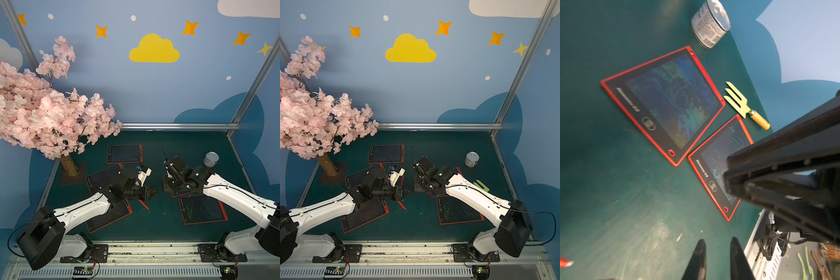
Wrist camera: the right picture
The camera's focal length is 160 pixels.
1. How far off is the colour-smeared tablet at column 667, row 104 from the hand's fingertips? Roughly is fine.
The colour-smeared tablet at column 667, row 104 is 23 cm away.
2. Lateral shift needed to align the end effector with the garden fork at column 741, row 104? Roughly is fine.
Estimate: 7 cm to the right.
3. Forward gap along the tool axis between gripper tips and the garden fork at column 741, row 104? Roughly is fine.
39 cm ahead.
